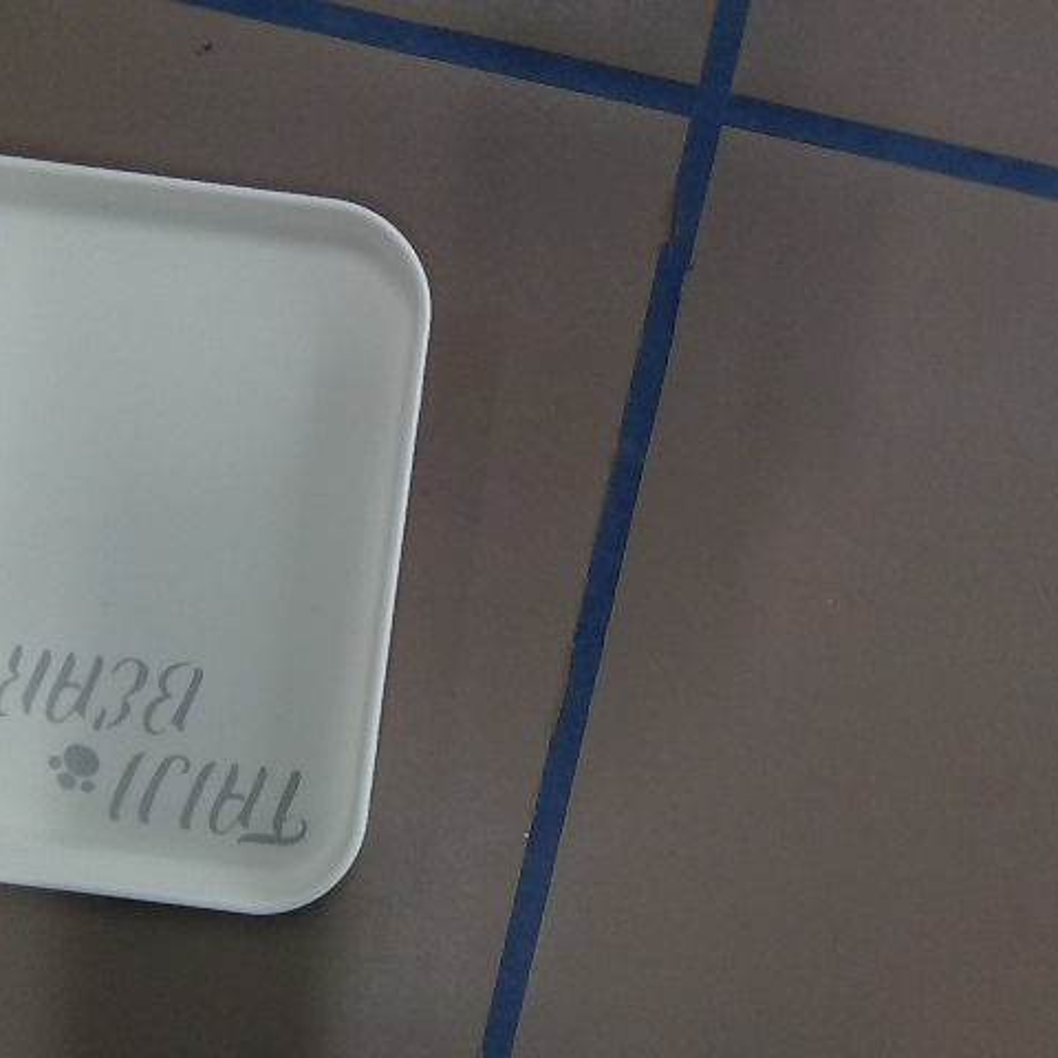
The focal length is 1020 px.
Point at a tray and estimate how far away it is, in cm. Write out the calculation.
Location: (102, 408)
Opposite edges: (23, 882), (112, 173)
Apparent size = sqrt((112 - 23)^2 + (882 - 173)^2) = 715 px
Actual size ≈ 22.6 cm
Depth = focal length * actual size / apparent size = 1020 * 22.6 / 715 = 32.2 cm
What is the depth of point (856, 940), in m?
0.337
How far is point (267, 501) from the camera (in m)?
0.325
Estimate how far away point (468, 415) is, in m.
0.326
